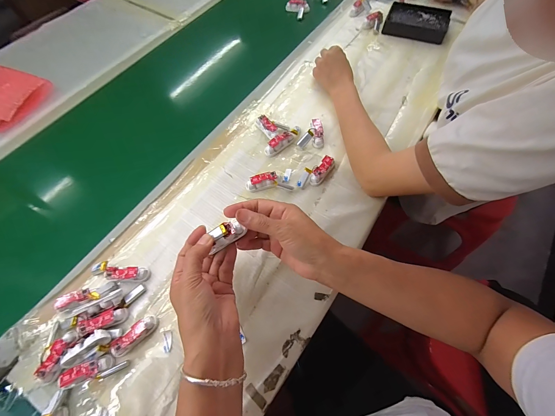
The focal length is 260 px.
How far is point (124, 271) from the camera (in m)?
0.367
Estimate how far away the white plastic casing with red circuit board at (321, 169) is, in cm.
44.6
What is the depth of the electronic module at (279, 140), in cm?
47.8
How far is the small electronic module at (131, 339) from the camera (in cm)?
34.3
